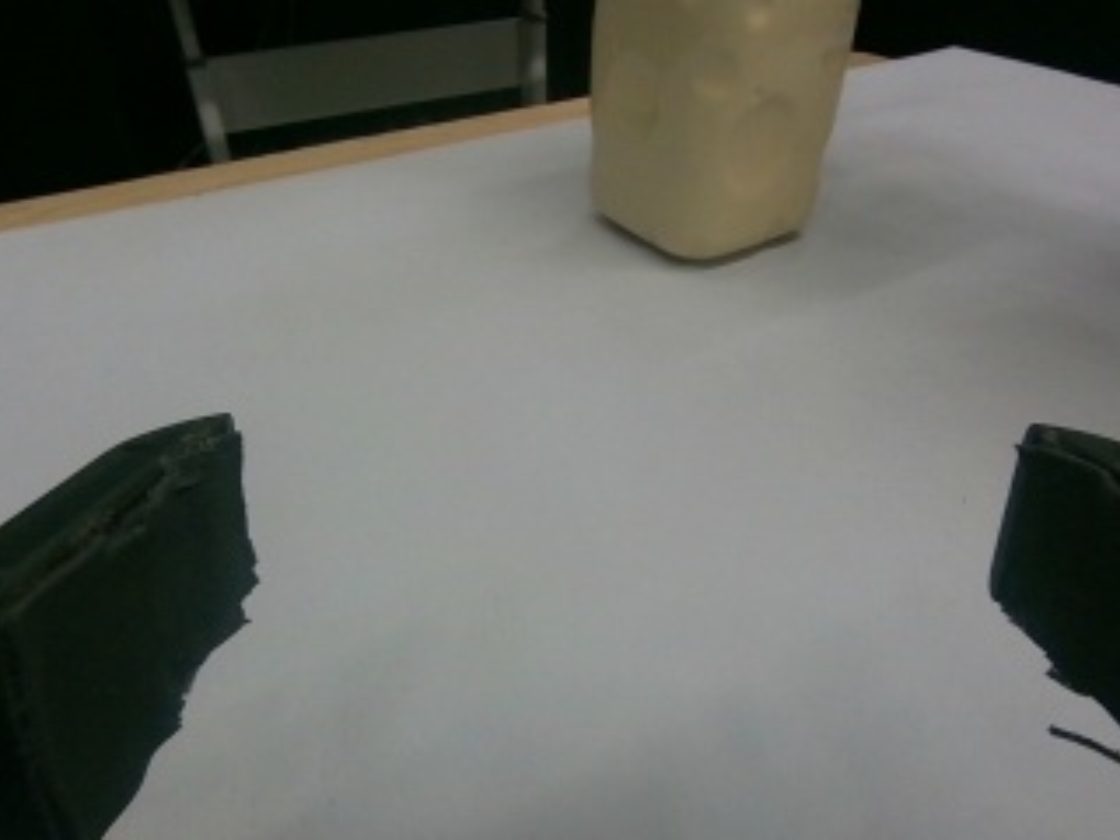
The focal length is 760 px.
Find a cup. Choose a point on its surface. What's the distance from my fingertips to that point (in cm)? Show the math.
Where the fingertips would meet: at (614, 471), depth ≈ 11.4 cm
Cup: at (715, 120), depth ≈ 28.0 cm
Ahead = object depth − fingertip depth = 28.0 − 11.4 = 16.6 cm
Right of the fingertips ≈ 5.2 cm
Down from the fingertips ≈ -11.9 cm
Total distance = √(ahead² + right² + down²) = √(16.6² + 5.2² + (-11.9)²) = 21.1 cm
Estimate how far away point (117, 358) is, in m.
0.272
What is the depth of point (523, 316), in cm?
29.5
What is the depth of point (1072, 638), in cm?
7.9
